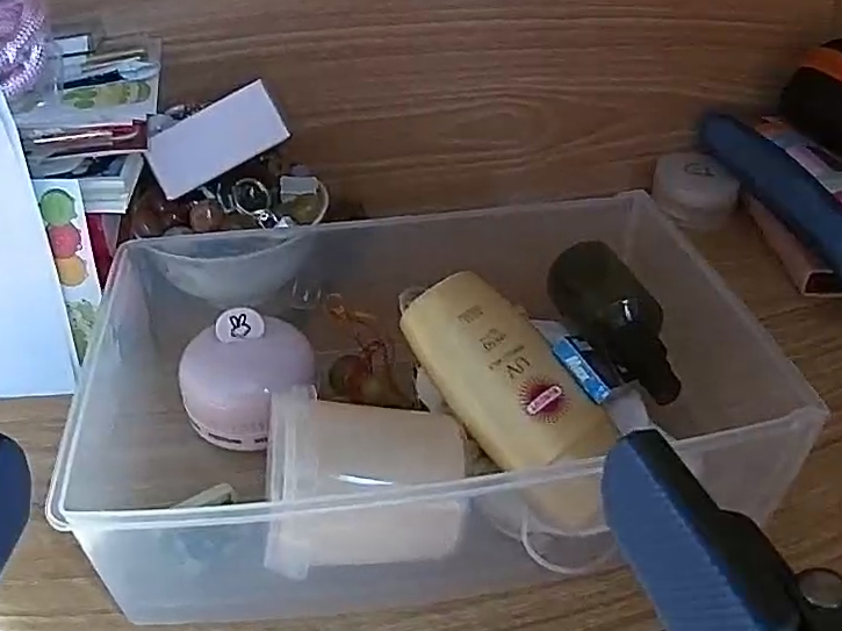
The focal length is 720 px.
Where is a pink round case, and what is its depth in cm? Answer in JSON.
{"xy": [244, 377], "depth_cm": 29.4}
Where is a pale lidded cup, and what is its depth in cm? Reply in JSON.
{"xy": [366, 452], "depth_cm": 22.4}
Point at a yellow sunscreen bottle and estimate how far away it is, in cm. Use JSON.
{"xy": [499, 377], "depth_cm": 24.1}
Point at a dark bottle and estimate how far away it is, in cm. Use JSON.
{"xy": [616, 315], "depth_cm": 29.7}
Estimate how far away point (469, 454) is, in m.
0.233
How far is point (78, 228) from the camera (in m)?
0.318
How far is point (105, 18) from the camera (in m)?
0.384
